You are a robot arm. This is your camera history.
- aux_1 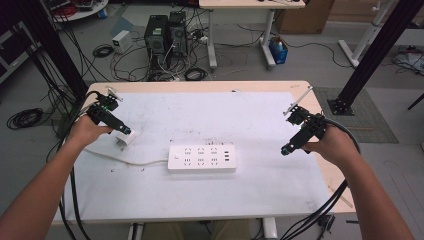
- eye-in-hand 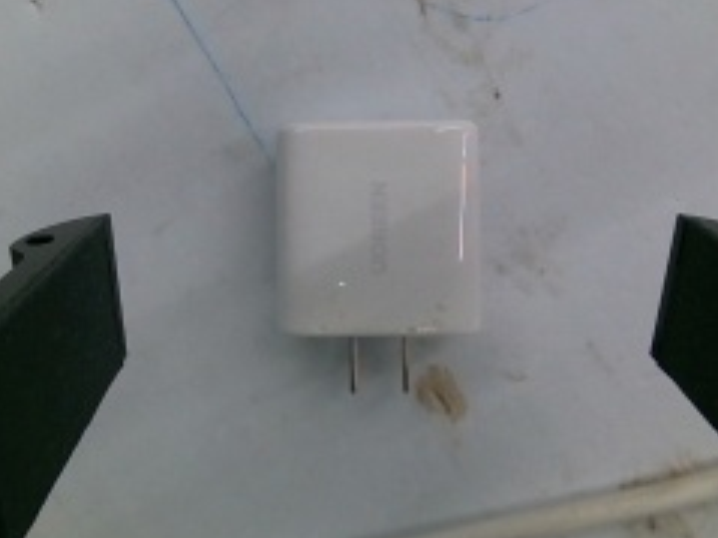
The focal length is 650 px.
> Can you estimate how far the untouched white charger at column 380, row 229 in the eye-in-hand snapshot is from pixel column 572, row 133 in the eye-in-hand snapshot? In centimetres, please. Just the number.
6.4
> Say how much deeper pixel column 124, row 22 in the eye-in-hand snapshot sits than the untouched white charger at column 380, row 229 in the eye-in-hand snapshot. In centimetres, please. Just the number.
2.4
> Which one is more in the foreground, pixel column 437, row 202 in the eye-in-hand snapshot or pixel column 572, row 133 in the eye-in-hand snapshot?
pixel column 437, row 202 in the eye-in-hand snapshot
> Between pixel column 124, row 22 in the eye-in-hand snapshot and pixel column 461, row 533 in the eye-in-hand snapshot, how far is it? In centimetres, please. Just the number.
16.4
